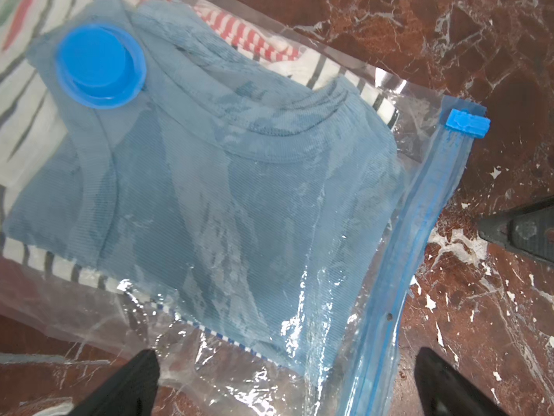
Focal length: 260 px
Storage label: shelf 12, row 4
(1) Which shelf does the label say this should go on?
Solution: It should go on shelf 12.
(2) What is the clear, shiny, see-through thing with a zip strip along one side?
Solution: A plastic storage bag
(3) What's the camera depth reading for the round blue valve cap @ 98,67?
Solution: 0.162 metres
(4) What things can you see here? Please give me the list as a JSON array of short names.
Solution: ["clear plastic storage bag", "folded clothing", "round blue valve cap", "blue zip slider", "brown marbled surface", "dark gripper parts"]
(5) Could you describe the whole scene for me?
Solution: A clear plastic zip bag holding folded clothes lies on a brown, marbled surface with pale veins and worn patches. A plain blue garment is on top, with striped fabric showing around it. Dark gripper parts poke in at the edges of the view.
